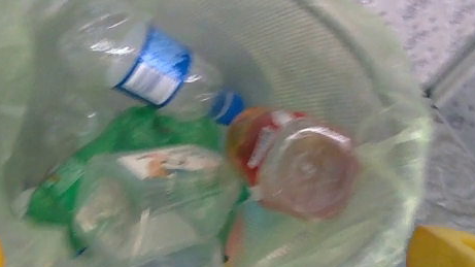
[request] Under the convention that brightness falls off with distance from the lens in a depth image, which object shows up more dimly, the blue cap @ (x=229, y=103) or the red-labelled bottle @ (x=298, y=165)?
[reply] The blue cap.
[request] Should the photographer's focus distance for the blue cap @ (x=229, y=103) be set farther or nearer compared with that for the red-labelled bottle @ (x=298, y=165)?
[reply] Farther.
